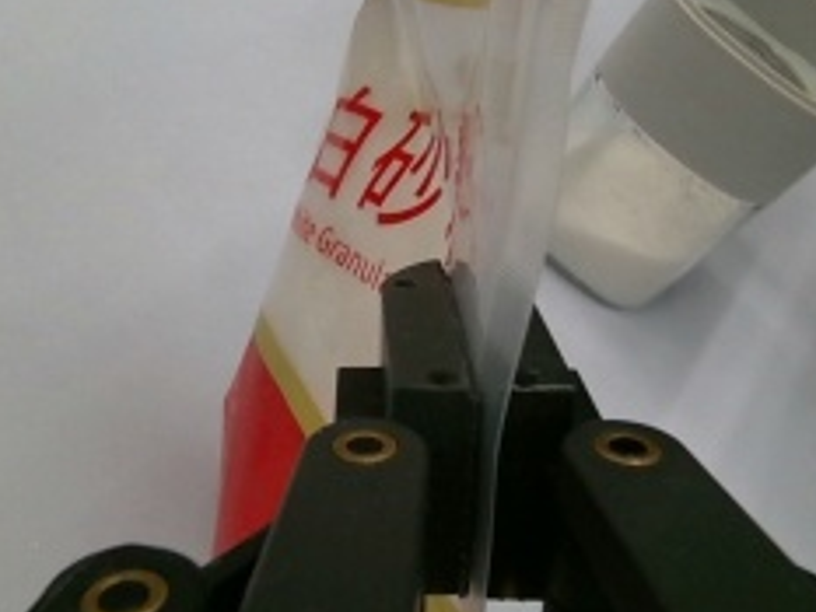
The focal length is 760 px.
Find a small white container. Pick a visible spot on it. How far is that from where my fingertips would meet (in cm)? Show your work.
Where the fingertips would meet: pixel (438, 331), depth ≈ 11.2 cm
Small white container: pixel (740, 82), depth ≈ 21.0 cm
Ahead = object depth - fingertip depth = 21.0 - 11.2 = 9.8 cm
Right of the fingertips ≈ 9.3 cm
Down from the fingertips ≈ -6.8 cm
Distance = √(ahead² + right² + down²) = √(9.8² + 9.3² + (-6.8)²) = 15.1 cm
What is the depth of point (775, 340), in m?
0.31
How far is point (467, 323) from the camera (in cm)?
9.4
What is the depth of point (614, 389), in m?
0.27
